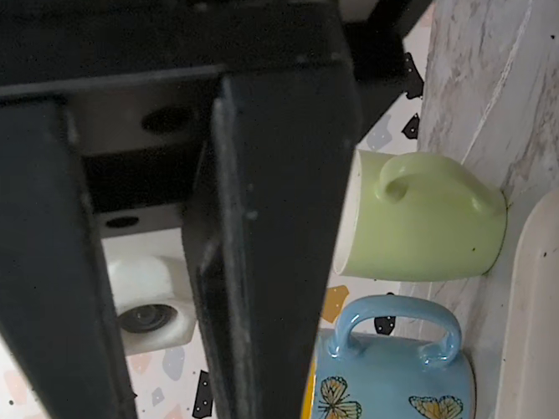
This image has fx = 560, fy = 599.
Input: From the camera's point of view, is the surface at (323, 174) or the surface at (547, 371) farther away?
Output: the surface at (547, 371)
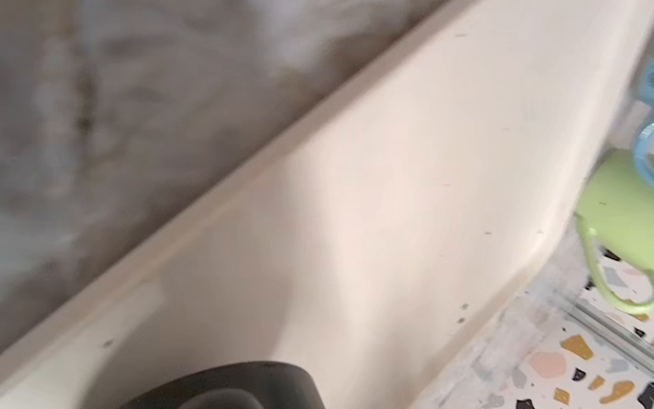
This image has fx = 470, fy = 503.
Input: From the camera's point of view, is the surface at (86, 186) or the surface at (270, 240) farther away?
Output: the surface at (270, 240)
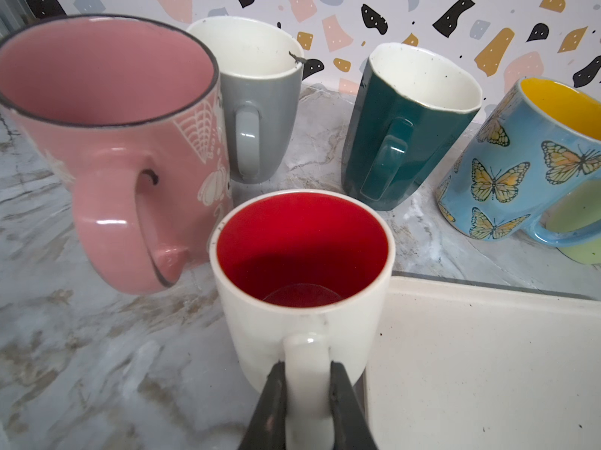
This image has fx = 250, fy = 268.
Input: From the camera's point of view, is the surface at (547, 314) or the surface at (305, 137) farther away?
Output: the surface at (305, 137)
